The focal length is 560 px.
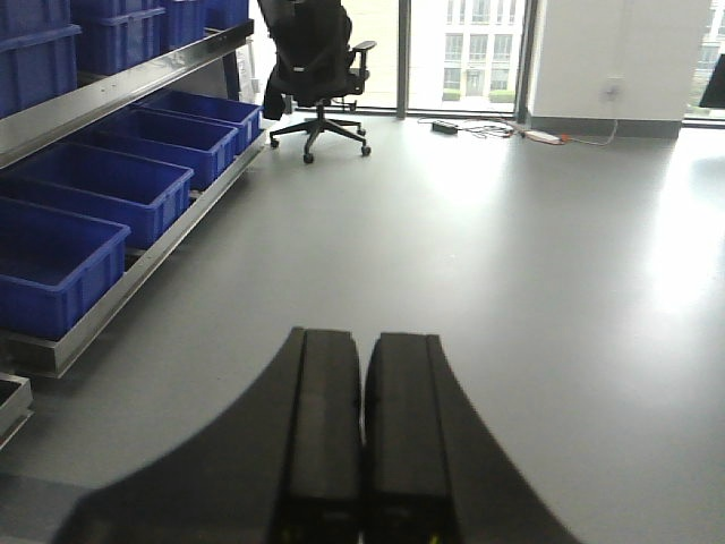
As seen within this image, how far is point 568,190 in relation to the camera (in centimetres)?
263.9

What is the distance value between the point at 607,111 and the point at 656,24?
51.0cm

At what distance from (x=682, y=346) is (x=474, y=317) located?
600mm

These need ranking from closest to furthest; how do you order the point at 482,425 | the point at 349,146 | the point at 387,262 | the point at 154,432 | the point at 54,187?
1. the point at 482,425
2. the point at 154,432
3. the point at 54,187
4. the point at 387,262
5. the point at 349,146

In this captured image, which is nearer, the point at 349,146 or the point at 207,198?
the point at 207,198

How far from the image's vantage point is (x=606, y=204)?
2481mm

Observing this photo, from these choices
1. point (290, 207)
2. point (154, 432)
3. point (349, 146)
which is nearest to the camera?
point (154, 432)

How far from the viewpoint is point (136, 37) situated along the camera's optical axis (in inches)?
60.67

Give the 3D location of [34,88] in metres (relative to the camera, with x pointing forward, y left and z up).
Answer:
(1.156, 0.643, 0.324)

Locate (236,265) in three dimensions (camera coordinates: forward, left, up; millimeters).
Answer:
(2070, 416, -69)

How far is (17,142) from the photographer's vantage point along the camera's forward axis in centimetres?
110.1

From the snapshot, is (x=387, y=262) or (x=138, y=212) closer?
(x=138, y=212)

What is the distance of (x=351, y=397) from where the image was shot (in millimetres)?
97

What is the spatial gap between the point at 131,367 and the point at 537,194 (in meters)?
1.912

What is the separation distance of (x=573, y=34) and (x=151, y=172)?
2.536 metres

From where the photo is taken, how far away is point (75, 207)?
1.678 meters

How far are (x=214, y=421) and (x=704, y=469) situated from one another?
1.537 metres

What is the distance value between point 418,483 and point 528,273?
2083 millimetres

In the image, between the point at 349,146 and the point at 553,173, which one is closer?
the point at 553,173

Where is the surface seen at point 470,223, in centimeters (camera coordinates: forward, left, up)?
(242.5, -52.9, 10.1)

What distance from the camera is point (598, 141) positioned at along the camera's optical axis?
126.95 inches

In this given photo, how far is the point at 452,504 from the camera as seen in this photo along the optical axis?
0.072 m

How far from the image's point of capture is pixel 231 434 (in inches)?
3.25
